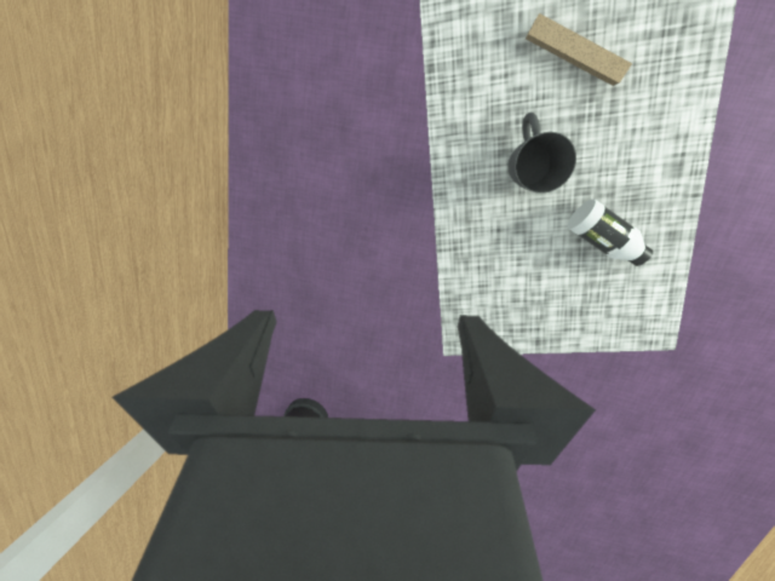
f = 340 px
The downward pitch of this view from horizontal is 69°.
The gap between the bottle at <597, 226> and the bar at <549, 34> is 14.3cm.
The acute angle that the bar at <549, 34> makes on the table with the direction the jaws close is 25°.
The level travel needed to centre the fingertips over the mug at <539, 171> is 16.8cm.
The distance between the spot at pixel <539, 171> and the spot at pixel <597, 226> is 11.3cm.
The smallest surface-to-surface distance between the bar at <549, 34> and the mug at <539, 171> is 8.3cm.
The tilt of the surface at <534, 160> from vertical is 90°.
